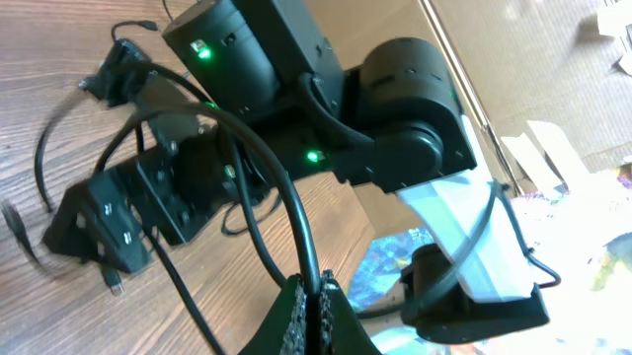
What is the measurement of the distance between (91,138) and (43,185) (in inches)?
3.80

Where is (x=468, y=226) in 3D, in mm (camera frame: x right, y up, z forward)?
(108, -35, 228)

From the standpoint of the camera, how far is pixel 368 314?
40.8 cm

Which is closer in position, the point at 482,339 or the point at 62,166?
the point at 482,339

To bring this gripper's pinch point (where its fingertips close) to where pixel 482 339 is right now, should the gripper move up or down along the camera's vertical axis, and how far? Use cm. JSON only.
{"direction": "down", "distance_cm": 11.9}

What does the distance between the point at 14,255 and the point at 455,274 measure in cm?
46.8

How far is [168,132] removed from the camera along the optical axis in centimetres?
22.3

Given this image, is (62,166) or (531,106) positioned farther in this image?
(531,106)

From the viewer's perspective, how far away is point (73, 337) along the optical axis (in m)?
0.373

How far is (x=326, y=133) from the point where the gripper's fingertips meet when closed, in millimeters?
100

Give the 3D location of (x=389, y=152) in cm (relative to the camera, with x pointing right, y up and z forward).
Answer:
(3.7, 1.3, 16.6)

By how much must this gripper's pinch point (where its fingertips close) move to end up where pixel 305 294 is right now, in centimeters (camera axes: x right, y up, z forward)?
(-0.2, 0.3, -1.1)

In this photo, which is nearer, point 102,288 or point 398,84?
point 398,84

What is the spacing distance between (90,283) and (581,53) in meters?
1.105

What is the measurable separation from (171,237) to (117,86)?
0.341 feet

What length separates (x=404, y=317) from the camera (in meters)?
0.339

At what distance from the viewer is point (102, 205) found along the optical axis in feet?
0.608

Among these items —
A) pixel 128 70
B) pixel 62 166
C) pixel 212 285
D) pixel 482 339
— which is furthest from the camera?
pixel 212 285

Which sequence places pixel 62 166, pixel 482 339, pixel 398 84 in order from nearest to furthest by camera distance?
pixel 398 84 < pixel 482 339 < pixel 62 166

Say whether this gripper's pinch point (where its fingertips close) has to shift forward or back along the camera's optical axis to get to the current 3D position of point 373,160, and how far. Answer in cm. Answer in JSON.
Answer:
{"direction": "forward", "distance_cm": 7.7}

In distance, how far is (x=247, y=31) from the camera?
156 millimetres

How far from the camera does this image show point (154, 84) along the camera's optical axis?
0.224 m

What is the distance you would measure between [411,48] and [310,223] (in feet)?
2.162

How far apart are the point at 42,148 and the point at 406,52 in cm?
47.3

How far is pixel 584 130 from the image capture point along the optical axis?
84.1 centimetres

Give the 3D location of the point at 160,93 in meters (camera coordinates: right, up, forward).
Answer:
(-0.111, 0.060, 0.226)

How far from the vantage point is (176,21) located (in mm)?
163
